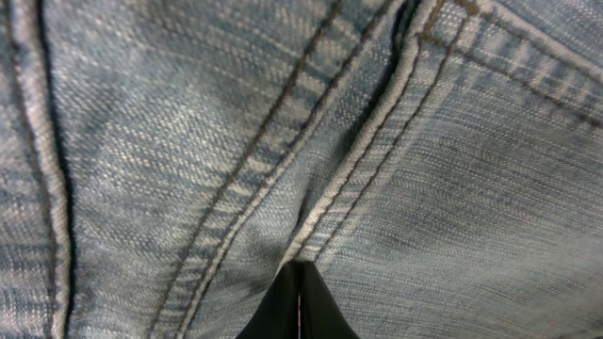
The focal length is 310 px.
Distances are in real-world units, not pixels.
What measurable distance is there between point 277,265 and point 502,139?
0.081 m

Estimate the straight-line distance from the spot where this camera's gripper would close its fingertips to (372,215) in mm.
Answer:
31

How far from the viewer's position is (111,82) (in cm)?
6.4

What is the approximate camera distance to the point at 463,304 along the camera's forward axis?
0.432 feet

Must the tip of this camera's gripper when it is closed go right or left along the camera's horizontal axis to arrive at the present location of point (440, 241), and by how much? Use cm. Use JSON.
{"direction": "right", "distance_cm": 5.1}

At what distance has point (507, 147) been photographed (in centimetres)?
9.6

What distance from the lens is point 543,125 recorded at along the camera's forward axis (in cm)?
9.4

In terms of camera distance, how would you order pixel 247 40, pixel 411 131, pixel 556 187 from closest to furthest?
pixel 247 40
pixel 411 131
pixel 556 187

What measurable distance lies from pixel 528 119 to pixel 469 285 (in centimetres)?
7.3

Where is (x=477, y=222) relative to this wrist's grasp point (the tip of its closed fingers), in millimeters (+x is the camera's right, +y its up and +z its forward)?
(64, 15, 14)

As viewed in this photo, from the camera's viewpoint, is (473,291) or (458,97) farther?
(473,291)

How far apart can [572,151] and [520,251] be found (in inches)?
1.73

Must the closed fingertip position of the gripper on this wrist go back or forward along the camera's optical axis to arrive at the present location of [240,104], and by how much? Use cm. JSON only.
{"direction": "back", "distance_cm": 2.3}

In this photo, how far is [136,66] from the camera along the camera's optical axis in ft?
0.211

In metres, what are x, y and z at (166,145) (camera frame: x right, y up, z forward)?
(-0.033, 0.006, 0.073)

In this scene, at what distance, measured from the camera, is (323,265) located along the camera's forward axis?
4.24 inches

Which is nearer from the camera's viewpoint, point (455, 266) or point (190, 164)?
point (190, 164)

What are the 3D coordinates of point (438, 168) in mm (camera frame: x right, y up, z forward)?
(43, 1, 96)

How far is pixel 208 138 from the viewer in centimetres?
7.4

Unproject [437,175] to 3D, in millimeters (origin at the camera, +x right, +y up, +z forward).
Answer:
(43, -2, 97)

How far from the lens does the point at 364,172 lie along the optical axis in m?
0.091

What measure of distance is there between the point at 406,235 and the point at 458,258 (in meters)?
0.027

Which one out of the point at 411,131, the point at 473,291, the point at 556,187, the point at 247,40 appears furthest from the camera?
the point at 473,291

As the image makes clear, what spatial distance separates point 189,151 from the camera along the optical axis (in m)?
0.075

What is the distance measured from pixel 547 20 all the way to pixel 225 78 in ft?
0.271

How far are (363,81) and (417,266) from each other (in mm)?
77

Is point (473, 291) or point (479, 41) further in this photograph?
point (473, 291)
